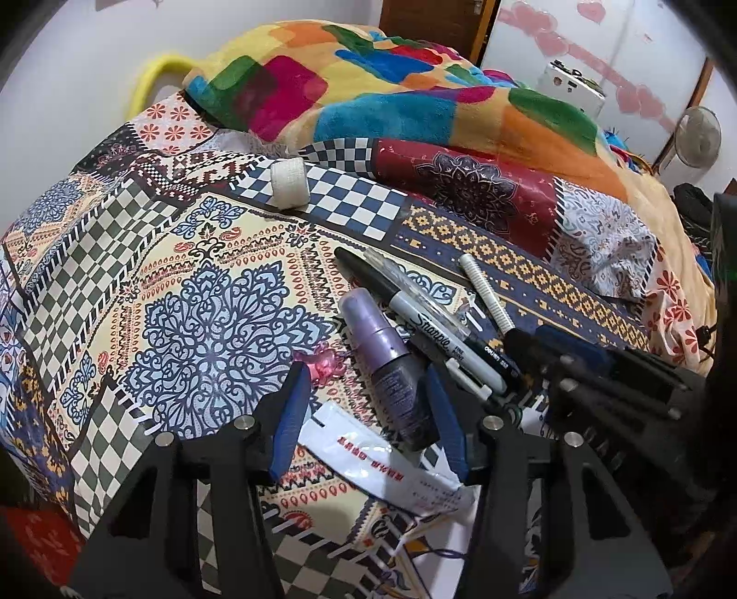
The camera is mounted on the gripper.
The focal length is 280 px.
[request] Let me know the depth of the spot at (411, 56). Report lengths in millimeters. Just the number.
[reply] 406
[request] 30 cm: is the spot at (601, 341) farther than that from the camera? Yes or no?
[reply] no
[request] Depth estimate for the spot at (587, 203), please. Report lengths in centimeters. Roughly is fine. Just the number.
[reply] 22
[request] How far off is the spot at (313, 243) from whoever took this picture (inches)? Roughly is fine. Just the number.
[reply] 7
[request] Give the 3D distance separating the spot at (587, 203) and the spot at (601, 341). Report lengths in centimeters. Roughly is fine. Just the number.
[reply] 15
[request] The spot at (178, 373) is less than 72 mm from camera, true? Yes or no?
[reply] no
